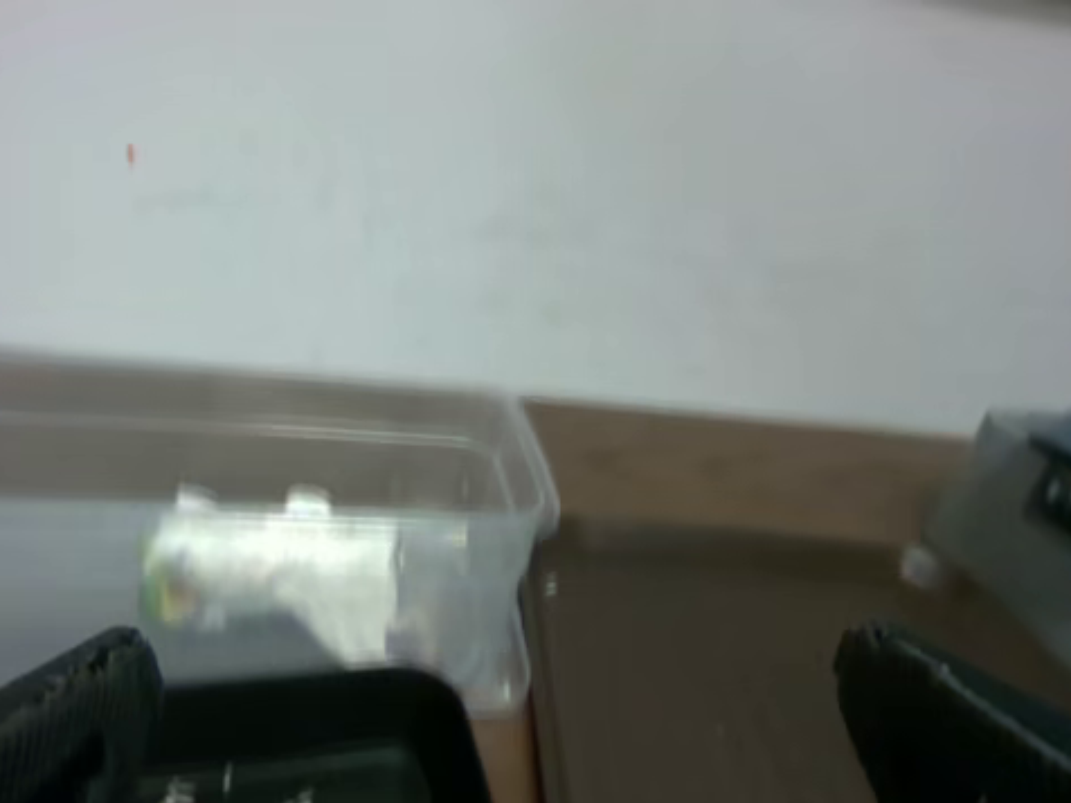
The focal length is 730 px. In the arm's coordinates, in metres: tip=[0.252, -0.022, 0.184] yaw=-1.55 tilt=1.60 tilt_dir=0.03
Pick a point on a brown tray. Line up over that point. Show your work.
Brown tray: at (685, 621)
Spot straight below the gripper: below the picture
Gap right in the picture ≈ 0.140 m
Gap up in the picture ≈ 0.247 m
Picture right, in the arm's axes = (cos(yaw), sin(yaw)) = (cos(-1.55), sin(-1.55)) = (0.021, -1.000)
Picture up, in the arm's axes = (-sin(yaw), cos(yaw)) = (1.000, 0.021)
Move = gap right × picture right + gap up × picture up = 0.140 × (0.021, -1.000) + 0.247 × (1.000, 0.021) = (0.250, -0.135) m
Target = tip + move = (0.252, -0.022) + (0.250, -0.135) = (0.502, -0.157) m
Length of the move = √(0.250² + (-0.135)²) = 0.284 m
Lined up already (within 0.02 m)? 0.284 ≥ 0.02, so no
